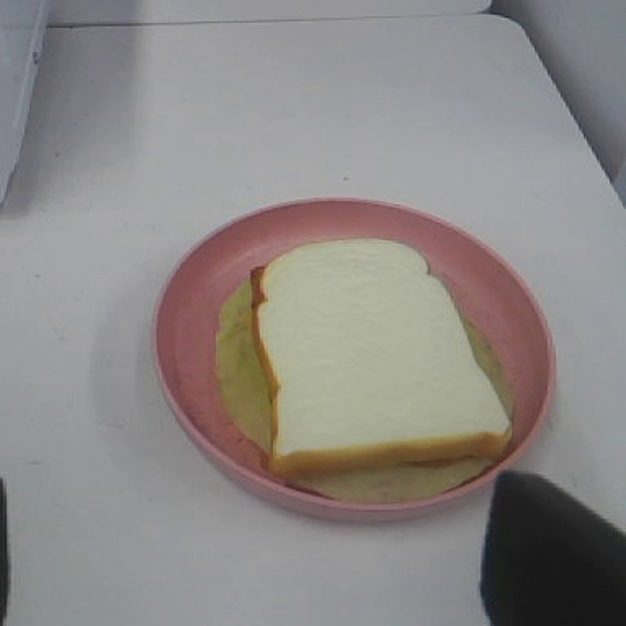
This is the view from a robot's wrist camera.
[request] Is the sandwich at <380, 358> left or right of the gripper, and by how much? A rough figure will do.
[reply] Right: 0.07 metres
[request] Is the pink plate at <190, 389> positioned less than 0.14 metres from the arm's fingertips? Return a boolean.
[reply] False
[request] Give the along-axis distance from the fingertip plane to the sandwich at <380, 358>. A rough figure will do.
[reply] 0.25 metres
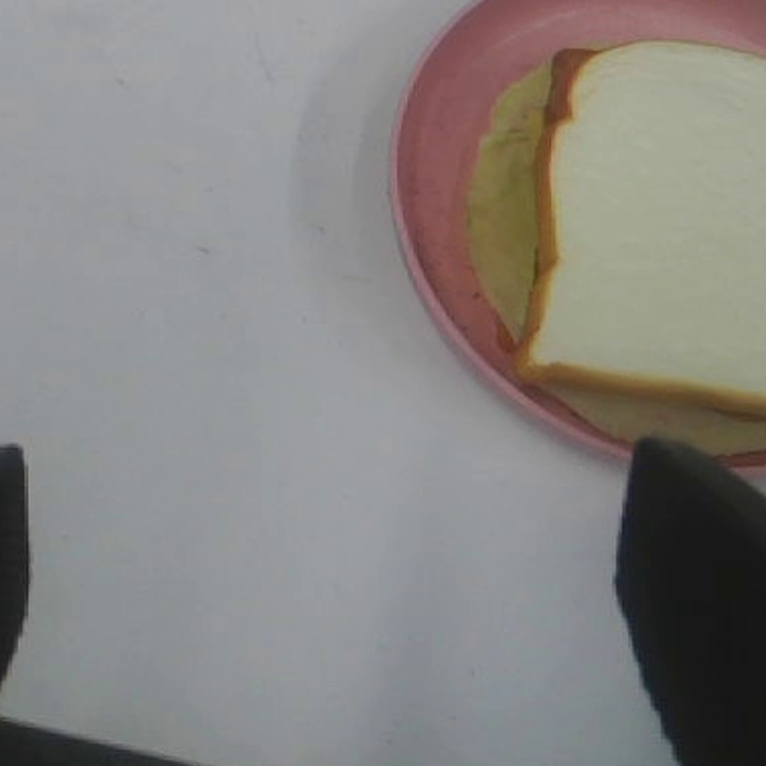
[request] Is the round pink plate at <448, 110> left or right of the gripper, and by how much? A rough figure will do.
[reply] Right: 0.05 metres
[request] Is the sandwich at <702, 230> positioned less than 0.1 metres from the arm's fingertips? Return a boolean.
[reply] False
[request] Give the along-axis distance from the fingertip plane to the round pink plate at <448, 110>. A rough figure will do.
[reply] 0.28 metres
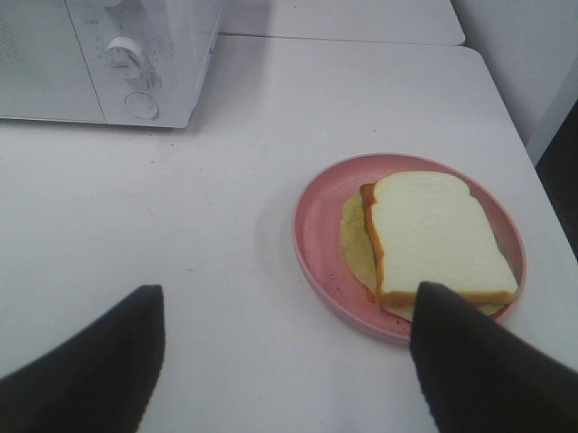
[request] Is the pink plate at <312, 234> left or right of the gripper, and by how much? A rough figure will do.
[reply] Right: 0.03 metres
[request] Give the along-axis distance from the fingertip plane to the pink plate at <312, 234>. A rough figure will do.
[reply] 0.29 metres
